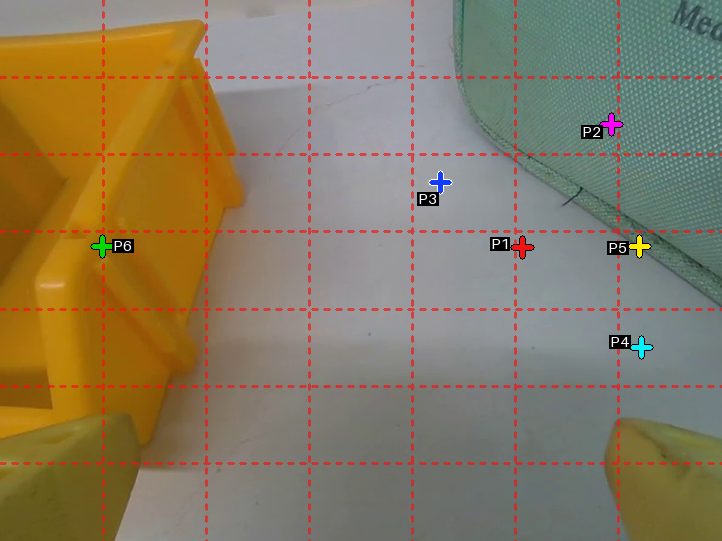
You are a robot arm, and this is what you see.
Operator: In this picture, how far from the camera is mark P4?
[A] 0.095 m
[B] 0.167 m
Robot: B
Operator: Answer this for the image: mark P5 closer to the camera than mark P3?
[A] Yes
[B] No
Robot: A
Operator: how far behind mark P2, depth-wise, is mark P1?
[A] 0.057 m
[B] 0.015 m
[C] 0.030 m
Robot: C
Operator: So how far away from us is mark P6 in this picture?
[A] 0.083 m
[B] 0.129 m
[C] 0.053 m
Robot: B
